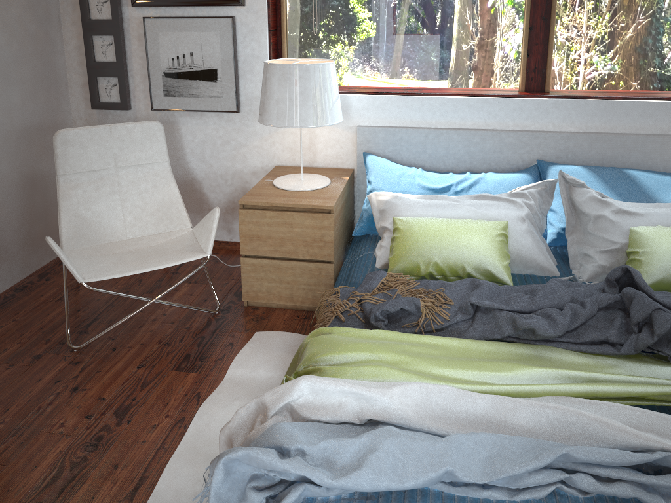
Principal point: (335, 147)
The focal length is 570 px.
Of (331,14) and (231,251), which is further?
(231,251)

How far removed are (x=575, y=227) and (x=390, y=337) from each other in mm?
1105

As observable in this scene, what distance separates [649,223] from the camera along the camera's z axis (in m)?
2.23

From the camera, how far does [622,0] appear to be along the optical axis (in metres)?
2.77

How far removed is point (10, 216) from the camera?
2818mm

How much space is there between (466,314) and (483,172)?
1093 mm

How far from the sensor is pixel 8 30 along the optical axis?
276 cm

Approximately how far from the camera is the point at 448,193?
8.65 ft

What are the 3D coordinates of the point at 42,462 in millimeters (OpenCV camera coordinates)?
(-885, 949, 1726)

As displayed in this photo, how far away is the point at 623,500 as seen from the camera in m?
1.22

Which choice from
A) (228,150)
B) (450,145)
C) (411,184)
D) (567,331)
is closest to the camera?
(567,331)

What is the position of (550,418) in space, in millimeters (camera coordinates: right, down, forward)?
(512, 646, 1365)

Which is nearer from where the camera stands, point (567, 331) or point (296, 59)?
point (567, 331)

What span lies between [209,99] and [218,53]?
25 centimetres

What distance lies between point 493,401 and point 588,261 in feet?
3.40

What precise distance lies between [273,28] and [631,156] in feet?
6.21

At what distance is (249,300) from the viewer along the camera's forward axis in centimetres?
261

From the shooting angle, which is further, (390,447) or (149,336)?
(149,336)

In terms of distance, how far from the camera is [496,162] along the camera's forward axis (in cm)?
287

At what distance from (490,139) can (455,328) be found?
1293 mm

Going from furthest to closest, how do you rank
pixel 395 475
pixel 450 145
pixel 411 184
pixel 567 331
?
pixel 450 145
pixel 411 184
pixel 567 331
pixel 395 475

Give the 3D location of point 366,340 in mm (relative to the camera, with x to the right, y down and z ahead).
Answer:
(91, 565, 1677)

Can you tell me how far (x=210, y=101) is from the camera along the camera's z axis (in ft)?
10.1
